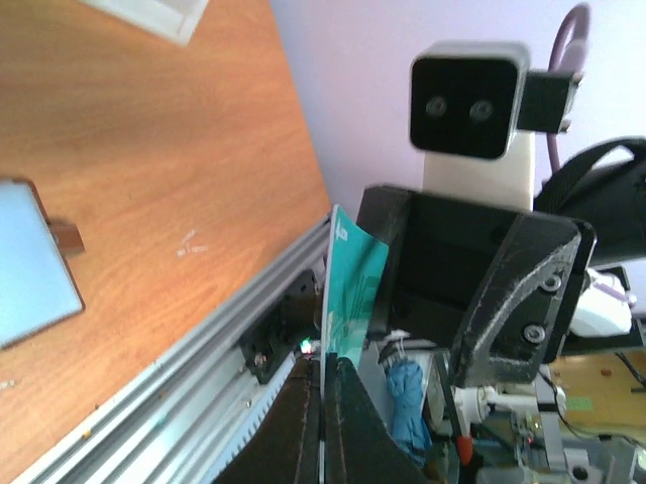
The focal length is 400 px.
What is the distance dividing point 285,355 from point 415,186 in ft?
1.273

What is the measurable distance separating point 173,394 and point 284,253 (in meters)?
0.258

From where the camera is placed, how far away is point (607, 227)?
0.207m

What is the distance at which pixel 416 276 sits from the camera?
0.185 m

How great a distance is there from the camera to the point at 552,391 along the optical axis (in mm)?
707

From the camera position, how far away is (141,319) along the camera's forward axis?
1.141 ft

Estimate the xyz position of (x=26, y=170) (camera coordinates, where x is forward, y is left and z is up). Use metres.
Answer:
(0.282, 0.211, 0.049)

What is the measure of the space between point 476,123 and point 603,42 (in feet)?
1.840

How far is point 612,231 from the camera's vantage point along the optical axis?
20.6 cm

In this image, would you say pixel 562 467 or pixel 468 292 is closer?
pixel 468 292

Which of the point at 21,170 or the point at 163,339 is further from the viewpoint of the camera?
the point at 163,339

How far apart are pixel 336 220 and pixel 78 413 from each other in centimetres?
29.8

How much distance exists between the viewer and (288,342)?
20.31 inches

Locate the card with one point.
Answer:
[353, 287]

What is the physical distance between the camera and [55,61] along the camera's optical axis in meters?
0.313

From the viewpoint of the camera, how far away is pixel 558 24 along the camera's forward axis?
562 mm

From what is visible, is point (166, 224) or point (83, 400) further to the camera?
point (166, 224)

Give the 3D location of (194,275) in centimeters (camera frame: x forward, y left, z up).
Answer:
(41.2, 13.1, -3.8)
